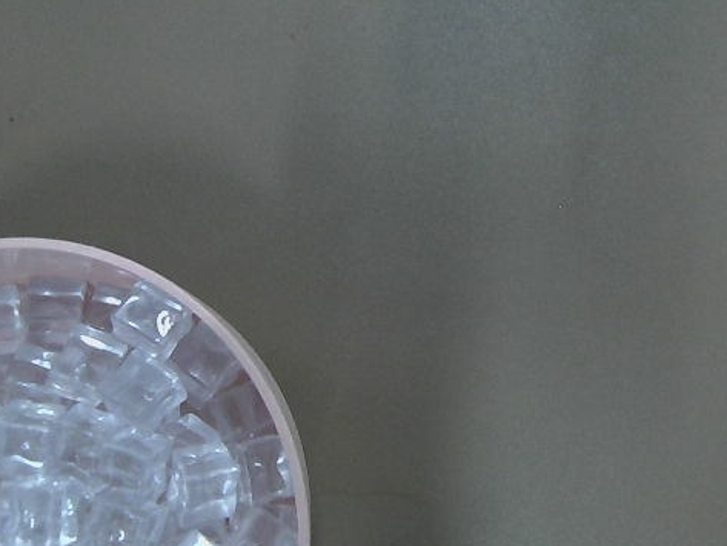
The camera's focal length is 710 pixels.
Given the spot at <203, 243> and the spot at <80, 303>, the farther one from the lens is the spot at <203, 243>.
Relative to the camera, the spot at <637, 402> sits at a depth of 310 mm.
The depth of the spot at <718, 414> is 306 mm.
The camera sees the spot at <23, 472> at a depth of 281 mm.
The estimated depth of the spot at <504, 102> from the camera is 322 mm.
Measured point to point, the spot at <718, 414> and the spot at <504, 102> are 168 mm apart.
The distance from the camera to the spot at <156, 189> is 344 mm.
